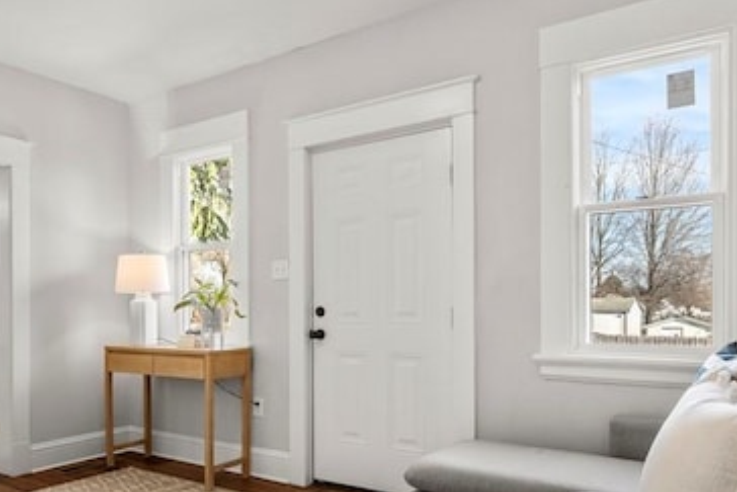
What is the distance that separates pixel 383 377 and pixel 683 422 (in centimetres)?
197

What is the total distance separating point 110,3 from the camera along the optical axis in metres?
3.21

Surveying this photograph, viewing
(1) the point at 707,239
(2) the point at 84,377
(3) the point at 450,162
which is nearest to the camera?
(1) the point at 707,239

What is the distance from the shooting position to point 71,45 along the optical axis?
11.9 feet

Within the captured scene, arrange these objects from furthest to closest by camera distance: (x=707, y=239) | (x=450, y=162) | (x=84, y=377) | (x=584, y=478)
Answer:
(x=84, y=377), (x=450, y=162), (x=707, y=239), (x=584, y=478)

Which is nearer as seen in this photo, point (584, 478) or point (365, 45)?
point (584, 478)

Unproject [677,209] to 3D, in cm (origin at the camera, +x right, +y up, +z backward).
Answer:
(126, 13, -285)

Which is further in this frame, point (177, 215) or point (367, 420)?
point (177, 215)

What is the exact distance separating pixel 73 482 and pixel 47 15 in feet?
8.55

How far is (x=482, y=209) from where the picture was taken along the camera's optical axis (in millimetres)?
3181

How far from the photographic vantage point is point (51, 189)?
4033 mm

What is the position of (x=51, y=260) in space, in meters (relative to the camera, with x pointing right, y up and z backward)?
(-2.09, -0.09, -4.00)

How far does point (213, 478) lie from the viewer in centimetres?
349

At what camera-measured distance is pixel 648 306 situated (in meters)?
2.86

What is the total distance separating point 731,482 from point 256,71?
3.34m

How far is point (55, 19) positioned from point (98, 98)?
110 cm

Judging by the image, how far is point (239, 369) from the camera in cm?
371

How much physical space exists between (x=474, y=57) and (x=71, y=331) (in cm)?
301

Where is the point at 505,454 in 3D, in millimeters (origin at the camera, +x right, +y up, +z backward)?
(531, -827, -2526)

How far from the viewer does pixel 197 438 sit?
4040mm

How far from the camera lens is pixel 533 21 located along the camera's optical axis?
124 inches

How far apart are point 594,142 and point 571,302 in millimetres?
716

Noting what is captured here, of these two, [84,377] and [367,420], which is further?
[84,377]
